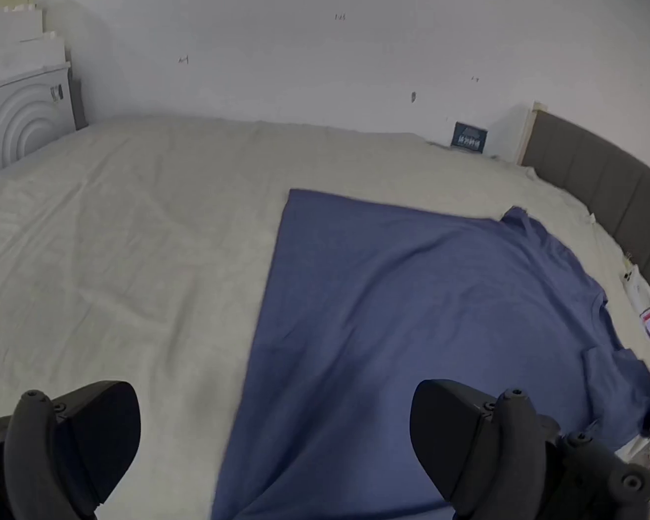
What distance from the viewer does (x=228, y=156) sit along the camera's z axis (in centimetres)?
59.4

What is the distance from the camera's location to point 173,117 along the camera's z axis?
924mm

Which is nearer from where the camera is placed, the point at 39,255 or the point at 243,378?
the point at 243,378

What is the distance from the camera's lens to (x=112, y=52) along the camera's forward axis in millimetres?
781

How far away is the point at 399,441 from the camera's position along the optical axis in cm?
19.9

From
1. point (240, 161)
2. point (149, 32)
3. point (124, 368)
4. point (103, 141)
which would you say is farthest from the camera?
point (149, 32)

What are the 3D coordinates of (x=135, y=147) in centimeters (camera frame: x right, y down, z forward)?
(-51.1, -31.4, 60.7)

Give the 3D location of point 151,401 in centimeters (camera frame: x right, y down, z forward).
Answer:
(-13.9, 12.1, 18.3)

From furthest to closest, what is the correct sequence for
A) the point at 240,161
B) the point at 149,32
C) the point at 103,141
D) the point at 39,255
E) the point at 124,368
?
the point at 149,32
the point at 103,141
the point at 240,161
the point at 39,255
the point at 124,368

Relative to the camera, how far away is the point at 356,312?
29.8cm

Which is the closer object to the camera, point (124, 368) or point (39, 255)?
point (124, 368)

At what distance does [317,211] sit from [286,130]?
0.563m

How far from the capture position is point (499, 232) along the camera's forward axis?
0.487m

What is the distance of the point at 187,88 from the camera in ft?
3.132

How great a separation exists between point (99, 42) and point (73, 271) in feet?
4.391

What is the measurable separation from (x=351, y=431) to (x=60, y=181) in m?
0.728

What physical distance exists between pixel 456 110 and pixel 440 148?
263 mm

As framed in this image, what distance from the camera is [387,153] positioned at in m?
0.781

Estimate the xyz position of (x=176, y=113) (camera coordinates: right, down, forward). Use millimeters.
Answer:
(-644, -661, 1016)

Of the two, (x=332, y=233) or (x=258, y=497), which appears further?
(x=332, y=233)

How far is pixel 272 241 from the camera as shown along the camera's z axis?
1.222 ft

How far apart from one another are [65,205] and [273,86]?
91.7 cm

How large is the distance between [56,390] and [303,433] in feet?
0.747
